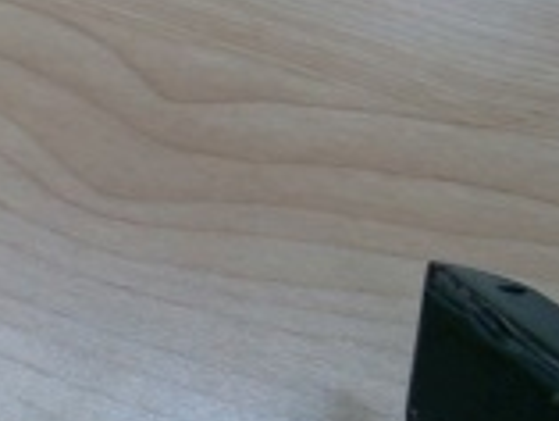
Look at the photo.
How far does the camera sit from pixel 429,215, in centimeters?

Maybe 14.8cm.

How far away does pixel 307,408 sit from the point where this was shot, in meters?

About 0.125m.

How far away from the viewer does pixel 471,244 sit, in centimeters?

About 14.6cm from the camera.

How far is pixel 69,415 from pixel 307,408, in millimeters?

Approximately 38mm.

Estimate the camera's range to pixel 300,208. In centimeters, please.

Roughly 14.4cm.

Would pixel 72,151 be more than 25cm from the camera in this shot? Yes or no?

no

